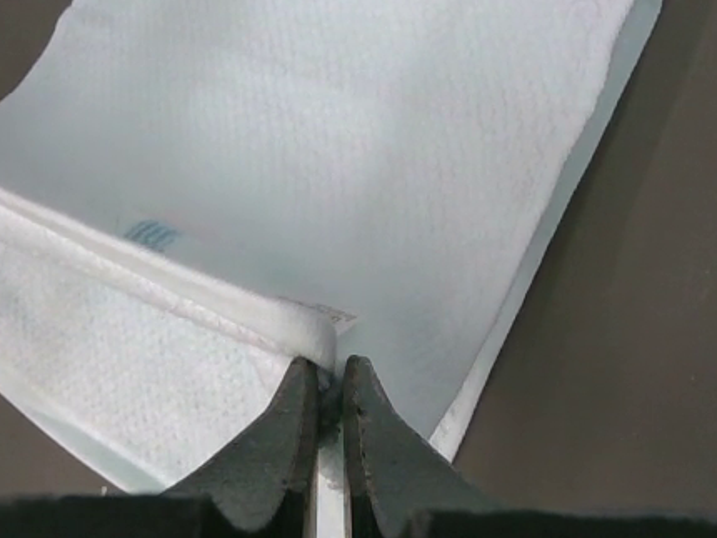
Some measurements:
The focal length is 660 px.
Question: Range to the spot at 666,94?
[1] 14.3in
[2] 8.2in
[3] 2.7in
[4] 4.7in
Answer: 2

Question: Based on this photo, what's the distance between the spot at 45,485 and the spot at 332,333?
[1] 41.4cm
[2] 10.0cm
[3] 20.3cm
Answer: 3

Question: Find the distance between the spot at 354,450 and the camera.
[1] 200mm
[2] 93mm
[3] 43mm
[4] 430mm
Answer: 2

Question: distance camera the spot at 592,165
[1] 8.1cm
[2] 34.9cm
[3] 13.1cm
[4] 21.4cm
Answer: 4

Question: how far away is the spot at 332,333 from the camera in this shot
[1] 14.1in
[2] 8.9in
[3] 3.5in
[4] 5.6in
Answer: 4

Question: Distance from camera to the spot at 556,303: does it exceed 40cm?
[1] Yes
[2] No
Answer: 2

